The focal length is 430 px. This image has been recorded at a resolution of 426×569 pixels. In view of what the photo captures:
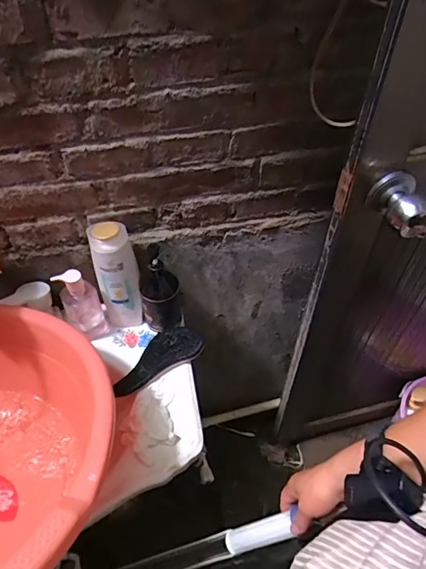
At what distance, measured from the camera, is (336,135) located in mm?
661

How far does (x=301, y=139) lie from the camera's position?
660 mm

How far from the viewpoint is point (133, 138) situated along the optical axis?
609mm

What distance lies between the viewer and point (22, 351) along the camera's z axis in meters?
0.699

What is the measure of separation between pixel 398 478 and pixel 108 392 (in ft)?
1.156

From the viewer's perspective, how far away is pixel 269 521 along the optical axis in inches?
23.65

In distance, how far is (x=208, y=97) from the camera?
585mm

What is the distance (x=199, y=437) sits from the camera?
2.252ft

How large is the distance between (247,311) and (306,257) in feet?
0.650

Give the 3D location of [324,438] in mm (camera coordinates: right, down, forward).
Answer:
(352, 482, 1344)

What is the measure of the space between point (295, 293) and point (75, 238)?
0.490 m

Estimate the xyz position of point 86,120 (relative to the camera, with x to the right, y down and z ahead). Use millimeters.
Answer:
(-171, -222, 577)

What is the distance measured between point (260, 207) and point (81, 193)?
30.3 centimetres

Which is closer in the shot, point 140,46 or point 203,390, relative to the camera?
point 140,46

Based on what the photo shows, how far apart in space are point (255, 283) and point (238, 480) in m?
0.715

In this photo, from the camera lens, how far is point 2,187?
638mm

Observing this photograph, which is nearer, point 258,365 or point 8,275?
point 8,275

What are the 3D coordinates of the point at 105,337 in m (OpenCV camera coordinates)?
(-0.205, 0.101, 0.818)

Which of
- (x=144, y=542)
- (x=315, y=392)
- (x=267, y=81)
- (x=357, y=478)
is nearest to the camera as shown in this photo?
(x=357, y=478)

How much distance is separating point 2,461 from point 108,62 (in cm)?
60.9

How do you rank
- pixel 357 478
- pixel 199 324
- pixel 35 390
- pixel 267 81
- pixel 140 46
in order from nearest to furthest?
1. pixel 357 478
2. pixel 140 46
3. pixel 267 81
4. pixel 35 390
5. pixel 199 324

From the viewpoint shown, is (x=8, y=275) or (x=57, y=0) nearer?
(x=57, y=0)

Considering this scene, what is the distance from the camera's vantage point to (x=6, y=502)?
628mm
